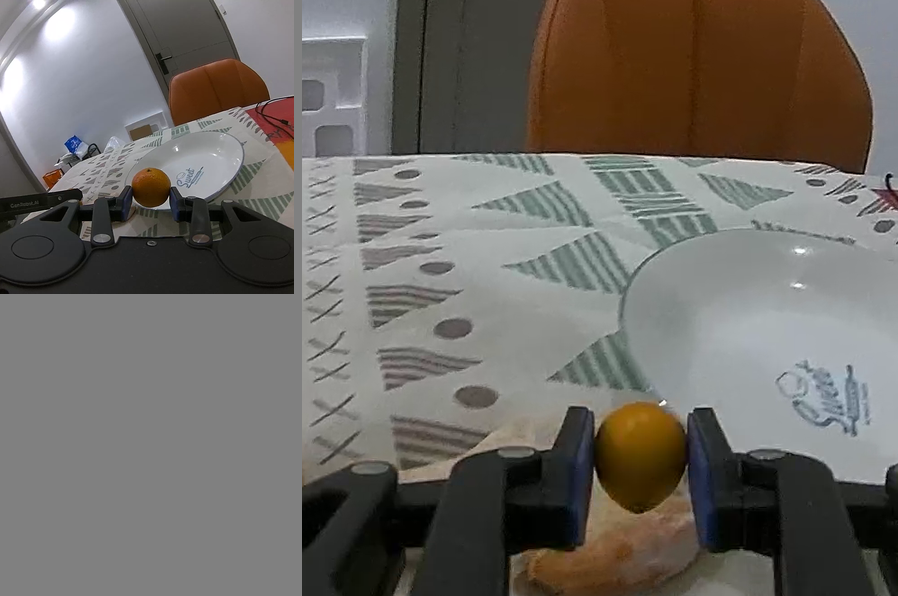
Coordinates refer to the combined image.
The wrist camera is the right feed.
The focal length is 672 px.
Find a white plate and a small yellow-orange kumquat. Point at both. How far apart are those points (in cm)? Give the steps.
White plate: at (740, 295), depth ~ 36.3 cm
Small yellow-orange kumquat: at (639, 453), depth ~ 12.8 cm
Difference across the image ~ 5.7 cm
Depth difference = 36.3 - 12.8 = 23.5 cm
Straight-line distance = sqrt(difference across the image**2 + depth difference**2) = sqrt(5.7**2 + 23.5**2) = 24.2 cm
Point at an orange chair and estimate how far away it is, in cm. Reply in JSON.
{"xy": [695, 61], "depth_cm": 82.0}
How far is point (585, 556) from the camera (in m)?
0.208
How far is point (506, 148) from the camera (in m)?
1.761
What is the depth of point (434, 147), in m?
1.693
